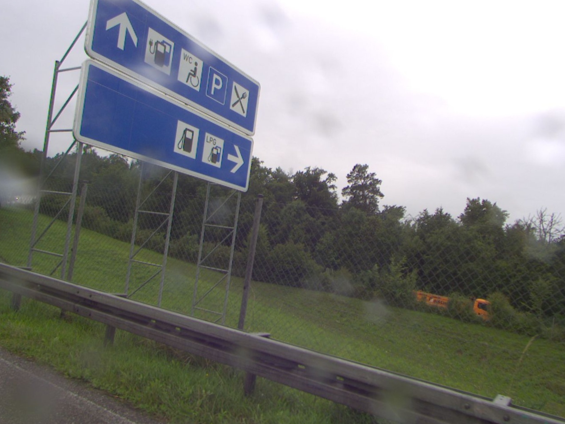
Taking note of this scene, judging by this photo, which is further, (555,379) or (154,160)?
(555,379)

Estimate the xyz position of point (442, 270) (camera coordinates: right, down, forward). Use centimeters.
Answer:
(2054, 718, 5570)

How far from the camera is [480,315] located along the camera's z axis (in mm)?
43709

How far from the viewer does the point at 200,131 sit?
30.2ft

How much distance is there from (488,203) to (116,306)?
2227 inches

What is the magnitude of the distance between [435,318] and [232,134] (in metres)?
33.6

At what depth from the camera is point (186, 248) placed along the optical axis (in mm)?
58786

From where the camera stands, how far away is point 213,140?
9551 mm

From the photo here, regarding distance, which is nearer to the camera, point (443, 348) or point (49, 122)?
point (49, 122)

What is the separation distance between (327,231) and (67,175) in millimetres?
61987

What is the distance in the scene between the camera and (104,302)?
3858 centimetres

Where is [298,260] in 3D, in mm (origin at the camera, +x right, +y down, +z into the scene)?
(1737, 5102, 47332)

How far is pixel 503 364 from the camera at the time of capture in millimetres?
31954

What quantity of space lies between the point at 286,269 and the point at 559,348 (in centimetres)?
2624

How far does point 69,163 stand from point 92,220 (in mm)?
74487

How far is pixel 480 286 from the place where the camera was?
179 feet

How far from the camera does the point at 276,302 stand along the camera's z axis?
4300 cm

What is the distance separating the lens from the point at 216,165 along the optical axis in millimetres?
9662

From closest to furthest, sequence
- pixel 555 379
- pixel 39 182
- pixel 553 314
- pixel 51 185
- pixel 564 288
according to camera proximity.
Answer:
pixel 51 185
pixel 39 182
pixel 555 379
pixel 553 314
pixel 564 288

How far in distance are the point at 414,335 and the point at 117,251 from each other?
1482 inches

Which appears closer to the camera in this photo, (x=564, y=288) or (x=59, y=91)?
(x=59, y=91)

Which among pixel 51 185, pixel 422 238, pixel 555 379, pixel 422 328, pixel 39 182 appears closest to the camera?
pixel 51 185

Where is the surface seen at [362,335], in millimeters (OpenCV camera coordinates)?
(6744, 9930, 36170)
